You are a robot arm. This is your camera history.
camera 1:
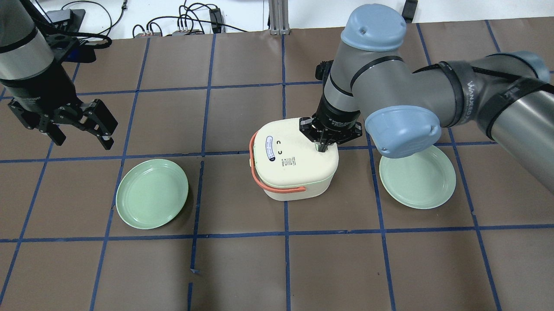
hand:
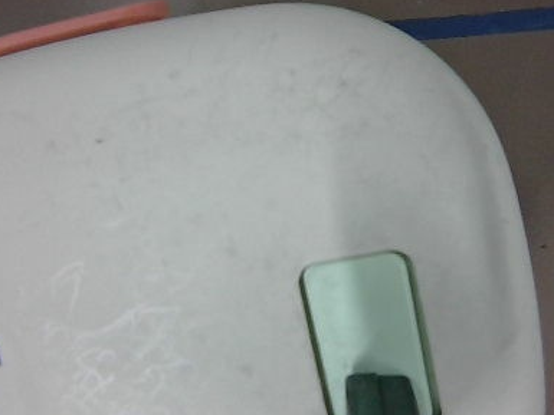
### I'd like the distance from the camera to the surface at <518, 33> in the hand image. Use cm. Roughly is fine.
Roughly 29 cm.

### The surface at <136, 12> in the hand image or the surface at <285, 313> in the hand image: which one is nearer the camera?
The surface at <285, 313> in the hand image.

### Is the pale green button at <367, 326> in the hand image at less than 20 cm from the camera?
Yep.

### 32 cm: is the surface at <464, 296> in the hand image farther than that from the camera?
Nope.

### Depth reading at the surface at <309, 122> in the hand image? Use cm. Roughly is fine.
Roughly 14 cm.

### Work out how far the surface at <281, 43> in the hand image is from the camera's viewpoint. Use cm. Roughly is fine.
Roughly 14 cm.

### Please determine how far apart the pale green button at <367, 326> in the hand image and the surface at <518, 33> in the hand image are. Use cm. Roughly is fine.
Roughly 20 cm.

